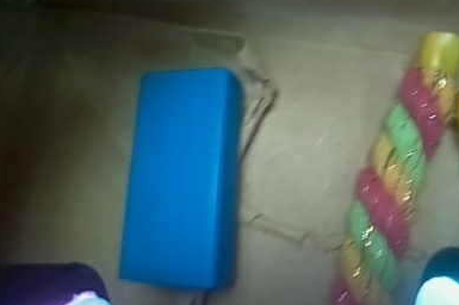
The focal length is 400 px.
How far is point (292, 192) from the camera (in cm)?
12.3
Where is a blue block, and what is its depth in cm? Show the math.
Position in the image: (178, 243)
Endpoints: (176, 287), (189, 70)
Size in pixels = √((189 − 176)² + (287 − 70)²) = 217 px
Physical size ≈ 6.1 cm
Depth = focal length × physical size / size in pixels = 400 × 6.1 / 217 = 11.2 cm
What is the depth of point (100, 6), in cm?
14.0
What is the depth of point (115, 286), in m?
0.127
